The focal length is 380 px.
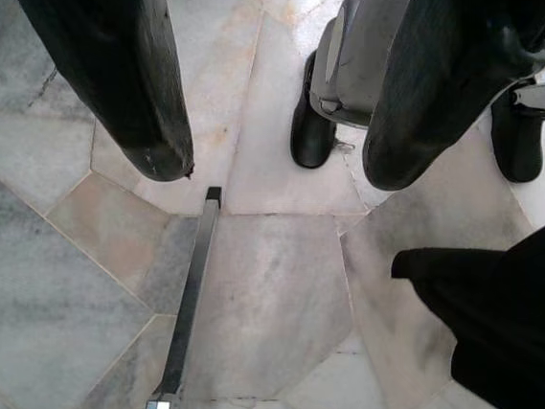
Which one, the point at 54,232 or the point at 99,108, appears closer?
the point at 99,108

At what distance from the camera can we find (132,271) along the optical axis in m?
0.639

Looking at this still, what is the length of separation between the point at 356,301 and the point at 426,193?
0.215 m

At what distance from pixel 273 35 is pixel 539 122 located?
0.442 meters

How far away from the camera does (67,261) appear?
0.632 meters

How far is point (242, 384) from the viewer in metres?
0.641

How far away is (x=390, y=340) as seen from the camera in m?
0.655

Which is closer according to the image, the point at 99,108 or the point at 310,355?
the point at 99,108

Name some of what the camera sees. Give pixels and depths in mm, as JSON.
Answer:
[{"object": "marble floor", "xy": [253, 295], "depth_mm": 646}]

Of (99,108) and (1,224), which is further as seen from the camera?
(1,224)

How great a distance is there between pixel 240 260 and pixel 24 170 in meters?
0.386

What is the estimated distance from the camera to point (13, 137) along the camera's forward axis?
620 millimetres

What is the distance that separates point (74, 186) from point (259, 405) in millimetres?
485

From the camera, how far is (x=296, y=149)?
0.616m

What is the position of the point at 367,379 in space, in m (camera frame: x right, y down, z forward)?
(0.164, 0.305, 0.657)

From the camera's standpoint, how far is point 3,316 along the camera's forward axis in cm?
62.8

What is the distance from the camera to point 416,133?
74mm

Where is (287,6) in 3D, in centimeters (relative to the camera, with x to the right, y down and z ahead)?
(2.4, -32.2, 61.8)
